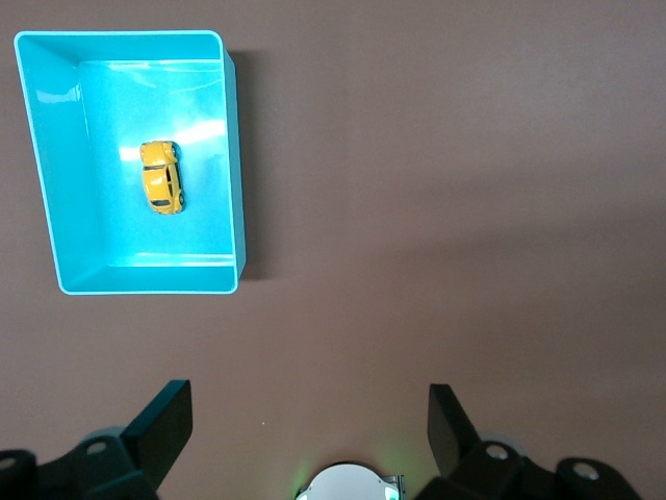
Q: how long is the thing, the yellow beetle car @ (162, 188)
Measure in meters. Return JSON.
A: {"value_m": 0.102}
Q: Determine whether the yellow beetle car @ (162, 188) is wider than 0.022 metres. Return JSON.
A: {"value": true}
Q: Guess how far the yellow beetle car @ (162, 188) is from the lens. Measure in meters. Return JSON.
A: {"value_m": 0.564}
